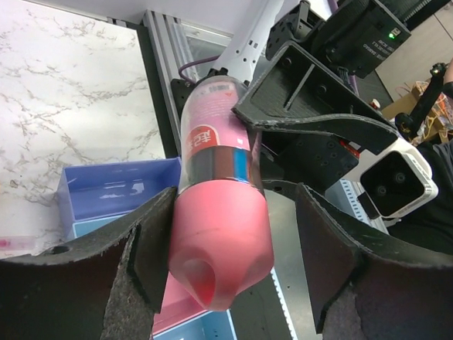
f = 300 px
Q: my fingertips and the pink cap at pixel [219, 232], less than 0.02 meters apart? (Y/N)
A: N
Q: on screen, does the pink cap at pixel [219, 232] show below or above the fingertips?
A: below
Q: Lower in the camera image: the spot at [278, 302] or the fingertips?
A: the spot at [278, 302]
